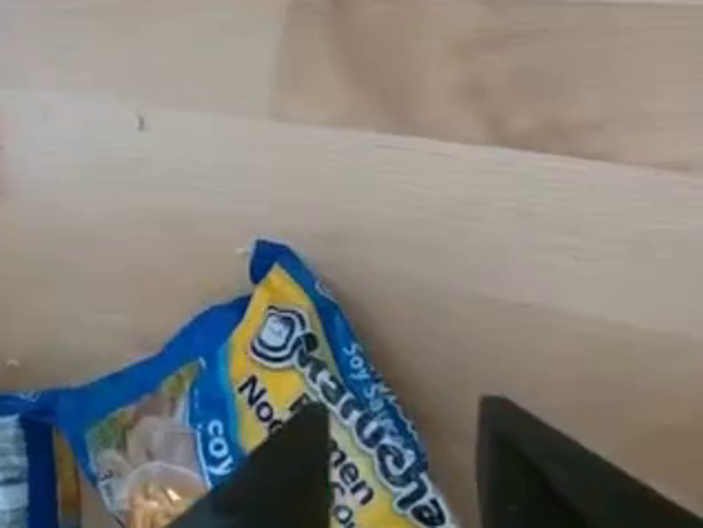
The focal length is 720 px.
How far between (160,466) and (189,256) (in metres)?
0.08

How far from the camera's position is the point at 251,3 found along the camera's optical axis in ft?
0.90

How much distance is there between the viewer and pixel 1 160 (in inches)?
12.57

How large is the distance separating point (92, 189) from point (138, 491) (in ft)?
0.42

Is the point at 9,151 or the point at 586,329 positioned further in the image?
the point at 9,151

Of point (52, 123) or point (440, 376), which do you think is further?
point (52, 123)

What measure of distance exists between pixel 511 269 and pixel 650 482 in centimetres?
7.3

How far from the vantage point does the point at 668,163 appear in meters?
0.21

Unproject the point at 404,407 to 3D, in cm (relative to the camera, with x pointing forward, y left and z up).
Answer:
(23.2, -1.7, -4.6)

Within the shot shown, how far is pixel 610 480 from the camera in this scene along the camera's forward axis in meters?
0.08

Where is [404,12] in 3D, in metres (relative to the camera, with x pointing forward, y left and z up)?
(0.249, -0.018, 0.084)

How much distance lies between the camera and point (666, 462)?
7.85 inches

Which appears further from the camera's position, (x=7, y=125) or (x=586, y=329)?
(x=7, y=125)

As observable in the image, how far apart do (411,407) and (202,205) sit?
4.32 inches

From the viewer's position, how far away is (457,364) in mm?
227

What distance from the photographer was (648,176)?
21.1cm

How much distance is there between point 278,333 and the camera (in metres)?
0.21

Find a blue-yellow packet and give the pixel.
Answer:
[340,469]
